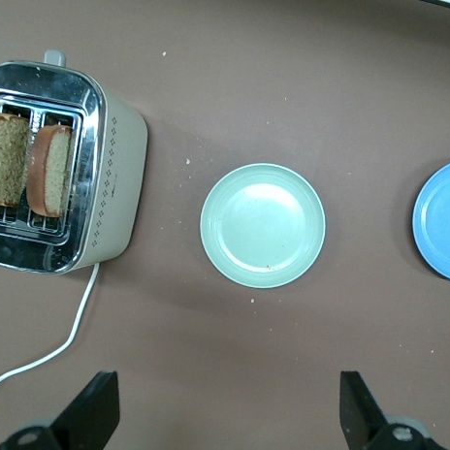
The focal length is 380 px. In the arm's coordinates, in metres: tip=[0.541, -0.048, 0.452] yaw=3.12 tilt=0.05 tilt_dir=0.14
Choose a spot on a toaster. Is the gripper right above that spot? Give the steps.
Toaster: pixel (45, 92)
Spot straight below the gripper: (262, 248)
Error right in the picture ~ -0.245 m
Error up in the picture ~ 0.208 m
Picture right, in the arm's axes = (cos(yaw), sin(yaw)) = (cos(3.12), sin(3.12)) = (-1.000, 0.022)
Picture up, in the arm's axes = (-sin(yaw), cos(yaw)) = (-0.022, -1.000)
Move = error right * picture right + error up * picture up = -0.245 * (-1.000, 0.022) + 0.208 * (-0.022, -1.000) = (0.240, -0.213) m
Target = tip + move = (0.541, -0.048) + (0.240, -0.213) = (0.781, -0.261) m
Length of the move = sqrt(0.240**2 + (-0.213)**2) = 0.321 m
Lined up (within 0.02 m)? 0.321 >= 0.02, so no
